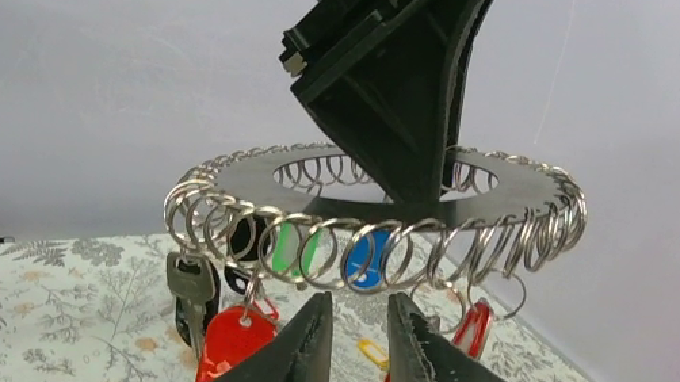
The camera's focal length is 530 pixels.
1. Of the gripper's left or right sides in the wrist camera view, which one lacks the red tag at (233,339)?
right
2. To pass between the red tag at (233,339) and the blue tag at (369,279) without going around either, which side of the red tag at (233,339) should the fingers skim past, left or right?
right
